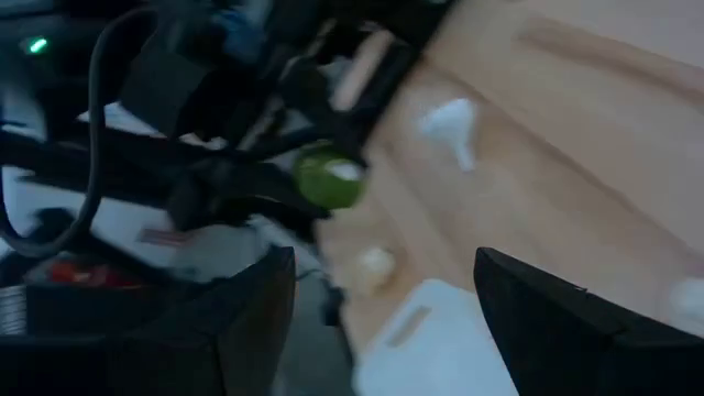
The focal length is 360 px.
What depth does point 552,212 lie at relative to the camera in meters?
0.297

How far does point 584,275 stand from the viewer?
0.265 metres

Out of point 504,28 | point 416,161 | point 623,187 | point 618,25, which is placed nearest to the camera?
point 623,187

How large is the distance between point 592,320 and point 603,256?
0.241m

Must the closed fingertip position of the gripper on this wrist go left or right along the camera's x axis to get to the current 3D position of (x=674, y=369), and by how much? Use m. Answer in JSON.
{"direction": "right", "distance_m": 0.032}

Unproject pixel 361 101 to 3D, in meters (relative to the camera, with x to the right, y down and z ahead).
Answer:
(0.009, -0.150, 0.545)

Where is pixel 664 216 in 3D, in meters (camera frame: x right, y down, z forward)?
(0.205, 0.010, 0.235)

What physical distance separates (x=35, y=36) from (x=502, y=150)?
14.27 inches

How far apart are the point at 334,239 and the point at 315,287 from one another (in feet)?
0.283

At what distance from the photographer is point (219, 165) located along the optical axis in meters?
0.254

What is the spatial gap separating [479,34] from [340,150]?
0.288m

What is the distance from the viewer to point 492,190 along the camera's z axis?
0.351 meters

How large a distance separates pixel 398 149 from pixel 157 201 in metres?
0.344

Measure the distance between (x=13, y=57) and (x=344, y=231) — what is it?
0.414 meters

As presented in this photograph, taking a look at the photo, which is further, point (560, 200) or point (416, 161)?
point (416, 161)

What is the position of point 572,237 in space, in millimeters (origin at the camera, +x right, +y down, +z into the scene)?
(170, 29, 279)

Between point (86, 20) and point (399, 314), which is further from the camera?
point (399, 314)

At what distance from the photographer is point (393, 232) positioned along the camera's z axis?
1.496 feet

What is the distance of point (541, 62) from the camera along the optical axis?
340 millimetres

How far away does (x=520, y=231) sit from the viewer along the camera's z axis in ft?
1.035

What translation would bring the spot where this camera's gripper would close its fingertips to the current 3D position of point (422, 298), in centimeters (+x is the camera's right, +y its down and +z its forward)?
(4.4, 6.2, 18.3)

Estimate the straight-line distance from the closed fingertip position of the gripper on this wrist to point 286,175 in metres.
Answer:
0.171

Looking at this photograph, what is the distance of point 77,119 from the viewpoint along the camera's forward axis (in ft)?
0.744

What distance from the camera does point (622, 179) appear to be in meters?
0.261

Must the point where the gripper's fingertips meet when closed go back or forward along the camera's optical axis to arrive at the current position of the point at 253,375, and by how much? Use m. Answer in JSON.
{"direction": "back", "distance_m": 0.034}

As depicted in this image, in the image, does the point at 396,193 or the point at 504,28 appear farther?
the point at 396,193

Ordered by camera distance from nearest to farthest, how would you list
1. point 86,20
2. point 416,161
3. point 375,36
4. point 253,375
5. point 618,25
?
point 253,375
point 86,20
point 618,25
point 416,161
point 375,36
